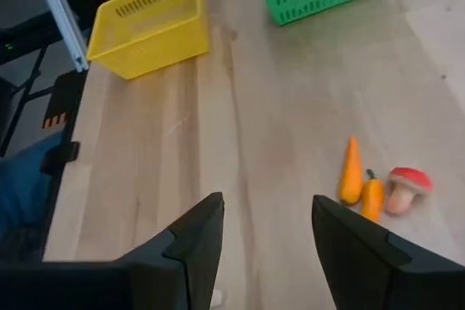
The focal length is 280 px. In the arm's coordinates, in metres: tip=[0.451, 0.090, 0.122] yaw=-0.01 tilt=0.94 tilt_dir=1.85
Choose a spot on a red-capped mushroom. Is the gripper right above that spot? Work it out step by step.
Red-capped mushroom: pixel (406, 189)
Spot straight below the gripper: (318, 258)
Error right in the picture ≈ 0.068 m
Error up in the picture ≈ 0.040 m
Picture right, in the arm's axes = (cos(yaw), sin(yaw)) = (cos(-0.01), sin(-0.01)) = (1.000, -0.010)
Picture up, in the arm's axes = (-sin(yaw), cos(yaw)) = (0.010, 1.000)
Move = error right · picture right + error up · picture up = 0.068 · (1.000, -0.010) + 0.040 · (0.010, 1.000) = (0.068, 0.039) m
New position = tip + move = (0.451, 0.090) + (0.068, 0.039) = (0.519, 0.129) m
Length of the move = √(0.068² + 0.039²) = 0.078 m
Lined up (within 0.02 m)? 0.078 ≥ 0.02, so no
